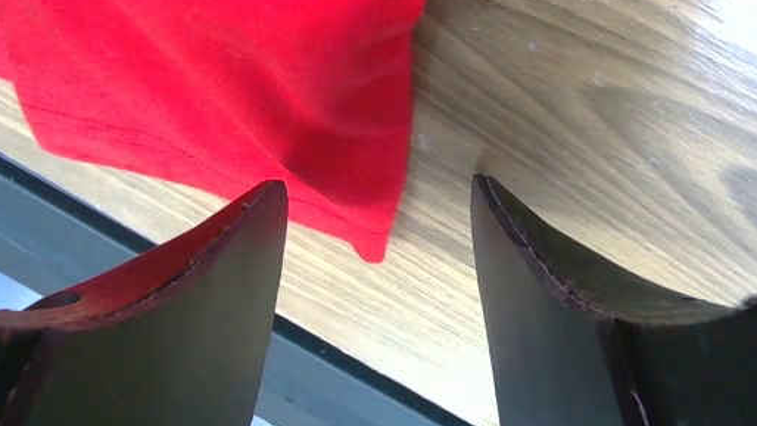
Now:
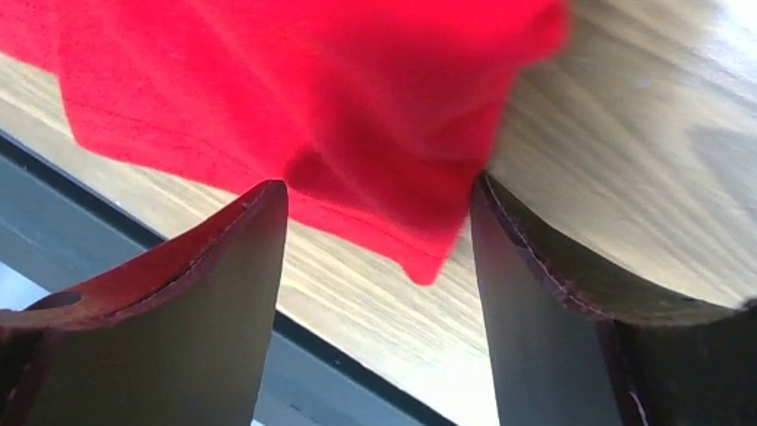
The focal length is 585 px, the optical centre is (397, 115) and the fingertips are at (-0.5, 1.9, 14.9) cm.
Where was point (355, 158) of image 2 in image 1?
[284, 140]
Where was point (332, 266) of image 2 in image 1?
[296, 253]
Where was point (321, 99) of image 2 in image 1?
[237, 85]
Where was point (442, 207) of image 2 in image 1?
[377, 184]
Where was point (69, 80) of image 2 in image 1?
[23, 85]
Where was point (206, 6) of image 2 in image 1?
[127, 5]
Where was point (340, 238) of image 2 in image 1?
[298, 223]
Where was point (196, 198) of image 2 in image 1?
[164, 195]
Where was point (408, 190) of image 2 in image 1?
[343, 170]
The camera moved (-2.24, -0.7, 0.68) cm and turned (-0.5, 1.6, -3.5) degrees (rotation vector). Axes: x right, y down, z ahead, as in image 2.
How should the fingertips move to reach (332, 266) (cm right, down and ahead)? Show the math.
Same point in image 1: (296, 253)
Lens distortion: small
Without the rotation = (296, 253) rotated by (0.5, -1.6, 3.5) degrees = (271, 241)
Shift in x = 271 − 332 = -61 px
Pixels from centre = 271 − 397 = -126 px
Depth = (focal length × move right − pixels from centre × move ahead) ÷ shift = (585 × (-2.24) − (-126) × 0.68) ÷ (-61) = (-1310.4 − (-85.68)) ÷ (-61) = -1224.72 ÷ (-61) = 20.1 cm
Right of the camera = (x − centre x) × depth ÷ focal length = (332 − 397) × 20.1 ÷ 585 = -2.2 cm
Down from the camera = (y − centre y) × depth ÷ focal length = (266 − 115) × 20.1 ÷ 585 = 5.2 cm
Offset = (right, down, depth) − fingertips = (-2.2, 5.2, 20.1) − (-0.5, 1.9, 14.9) = (-1.7, 3.3, 5.2) cm
Between the fingers? no
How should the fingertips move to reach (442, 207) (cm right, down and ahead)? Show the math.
Same point in image 1: (377, 184)
Lens distortion: small
Without the rotation = (377, 184) rotated by (0.5, -1.6, 3.5) degrees = (357, 177)
Shift in x = 357 − 442 = -85 px
Pixels from centre = 357 − 397 = -40 px
Depth = (focal length × move right − pixels from centre × move ahead) ÷ shift = (585 × (-2.24) − (-40) × 0.68) ÷ (-85) = (-1310.4 − (-27.2)) ÷ (-85) = -1283.2 ÷ (-85) = 15.1 cm
Right of the camera = (x − centre x) × depth ÷ focal length = (442 − 397) × 15.1 ÷ 585 = 1.2 cm
Down from the camera = (y − centre y) × depth ÷ focal length = (207 − 115) × 15.1 ÷ 585 = 2.4 cm
Offset = (right, down, depth) − fingertips = (1.2, 2.4, 15.1) − (-0.5, 1.9, 14.9) = (1.7, 0.5, 0.2) cm
Between the fingers? yes
